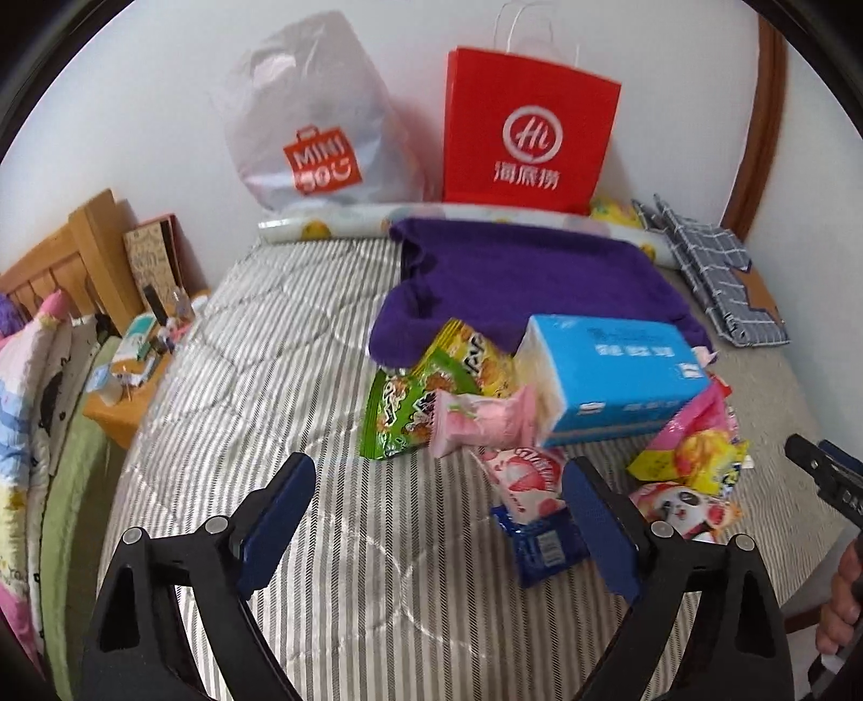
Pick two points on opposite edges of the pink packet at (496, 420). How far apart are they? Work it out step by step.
Real size: about 6.9 cm
Endpoints: (432, 424), (537, 419)
Size in pixels = sqrt((537 - 432)^2 + (424 - 419)^2) = 105 px
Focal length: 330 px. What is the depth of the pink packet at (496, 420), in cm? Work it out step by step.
Distance from the camera = focal length * real size / size in pixels = 330 * 6.9 / 105 = 21.7 cm
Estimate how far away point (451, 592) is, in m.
0.160
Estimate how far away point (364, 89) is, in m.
0.278
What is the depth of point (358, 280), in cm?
35.4
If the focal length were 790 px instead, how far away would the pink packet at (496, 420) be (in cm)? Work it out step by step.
Distance from the camera = focal length * real size / size in pixels = 790 * 6.9 / 105 = 51.9 cm
